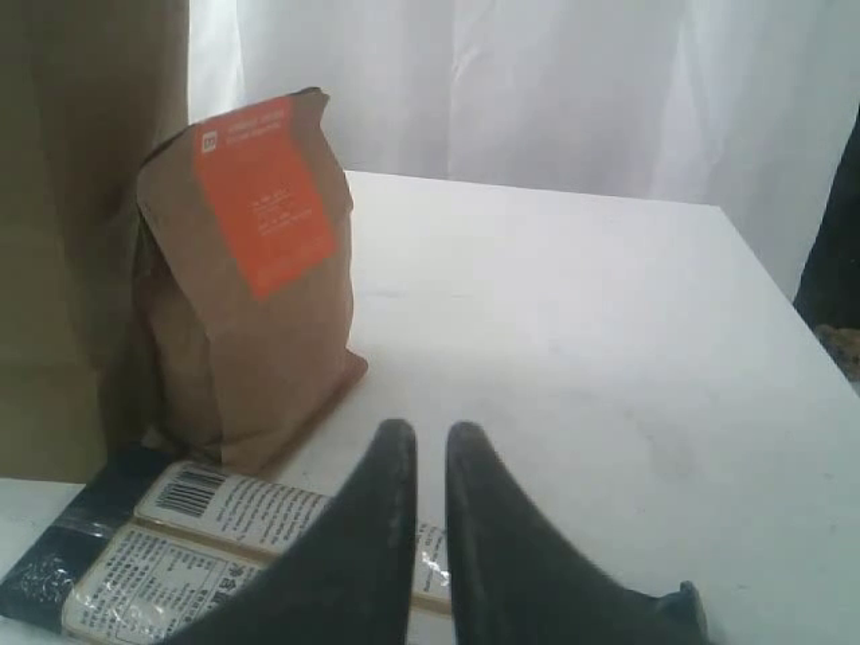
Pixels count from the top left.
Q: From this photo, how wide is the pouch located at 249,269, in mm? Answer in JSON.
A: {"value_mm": 117}
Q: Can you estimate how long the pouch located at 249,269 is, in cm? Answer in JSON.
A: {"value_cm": 18.2}
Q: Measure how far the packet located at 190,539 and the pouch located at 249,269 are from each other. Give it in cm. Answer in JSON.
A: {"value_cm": 12.3}
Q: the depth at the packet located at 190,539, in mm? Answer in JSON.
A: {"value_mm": 292}
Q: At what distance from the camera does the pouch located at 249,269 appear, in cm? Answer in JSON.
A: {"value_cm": 31.3}
